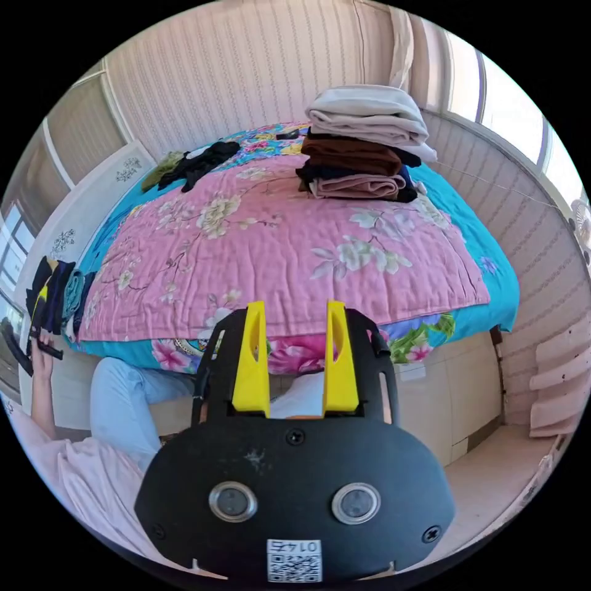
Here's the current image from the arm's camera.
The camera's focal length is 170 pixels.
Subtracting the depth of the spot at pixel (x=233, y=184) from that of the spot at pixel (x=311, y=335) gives -24.7 cm.
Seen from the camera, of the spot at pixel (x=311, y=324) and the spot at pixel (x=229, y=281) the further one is the spot at pixel (x=229, y=281).
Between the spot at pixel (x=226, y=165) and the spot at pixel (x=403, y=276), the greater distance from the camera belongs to the spot at pixel (x=226, y=165).
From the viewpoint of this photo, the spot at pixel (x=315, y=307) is 30.4 cm away.
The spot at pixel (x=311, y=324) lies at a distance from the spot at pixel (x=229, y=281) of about 19.4 cm.
